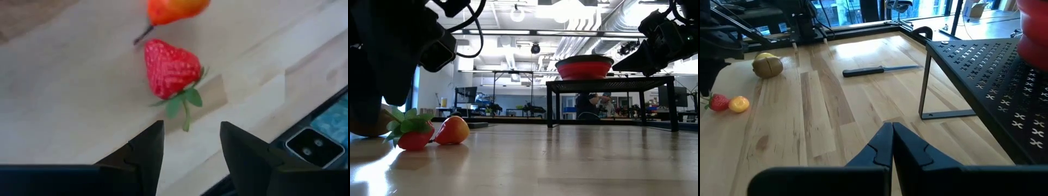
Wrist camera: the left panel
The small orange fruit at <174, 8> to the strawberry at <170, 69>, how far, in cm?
Going straight from the small orange fruit at <174, 8> to the strawberry at <170, 69> covers 2.8 cm.
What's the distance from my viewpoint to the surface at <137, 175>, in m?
From the lens, the surface at <137, 175> is about 0.055 m away.
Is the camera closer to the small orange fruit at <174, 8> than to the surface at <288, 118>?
yes
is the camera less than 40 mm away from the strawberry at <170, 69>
no
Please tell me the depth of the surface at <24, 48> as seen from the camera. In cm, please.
Looking through the camera, the surface at <24, 48> is about 8.0 cm away.
